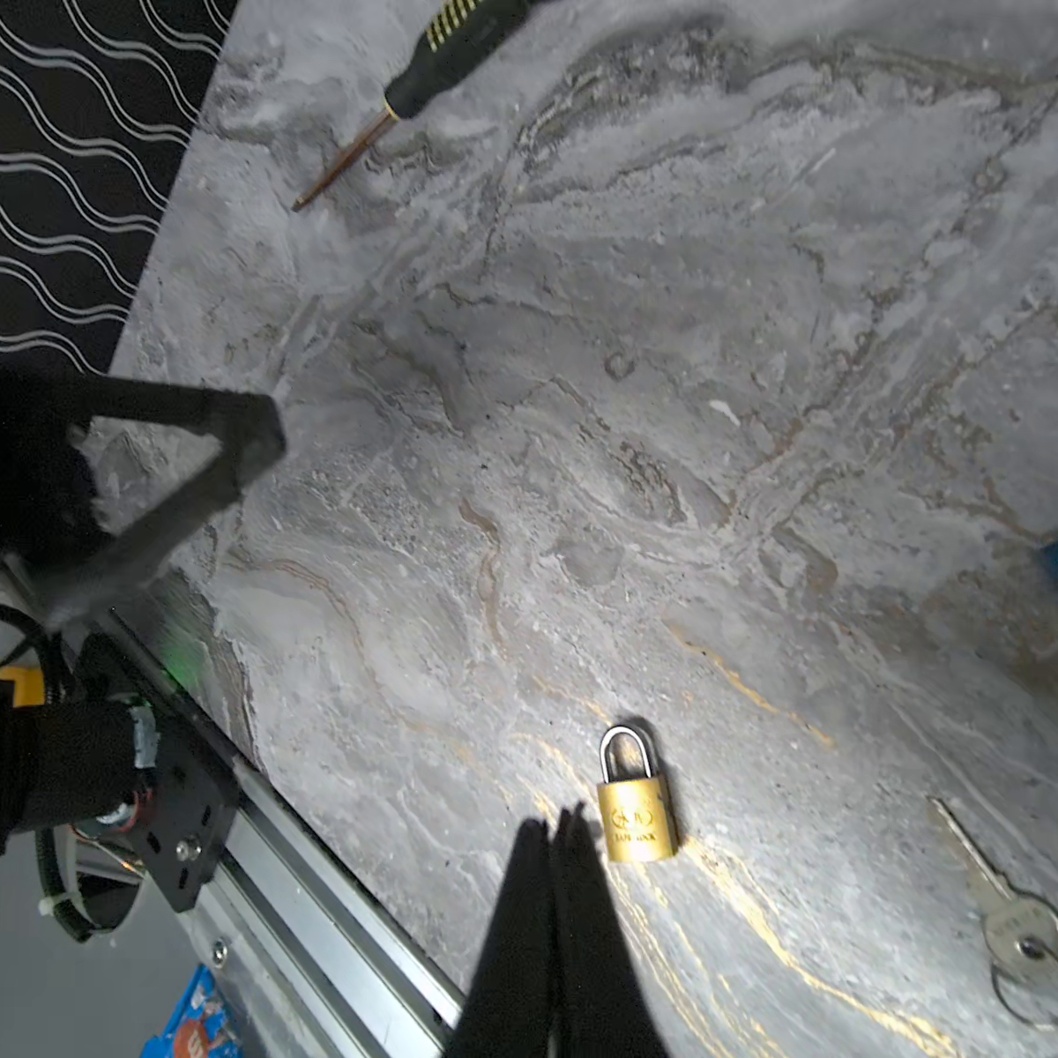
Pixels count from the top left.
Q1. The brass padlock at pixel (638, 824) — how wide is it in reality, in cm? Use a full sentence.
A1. For the brass padlock at pixel (638, 824), the width is 2.5 centimetres.

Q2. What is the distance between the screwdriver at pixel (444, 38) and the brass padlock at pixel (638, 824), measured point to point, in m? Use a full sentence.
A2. The screwdriver at pixel (444, 38) and the brass padlock at pixel (638, 824) sit about 0.361 metres from each other.

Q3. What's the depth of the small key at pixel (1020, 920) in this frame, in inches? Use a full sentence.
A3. The range from the camera to the small key at pixel (1020, 920) is 6.3 inches.

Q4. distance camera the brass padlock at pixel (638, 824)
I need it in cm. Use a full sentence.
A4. The brass padlock at pixel (638, 824) sits 20.5 centimetres from the camera.

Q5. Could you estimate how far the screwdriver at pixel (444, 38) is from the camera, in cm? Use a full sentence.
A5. Relative to the camera, the screwdriver at pixel (444, 38) sits at a depth of 31.0 centimetres.

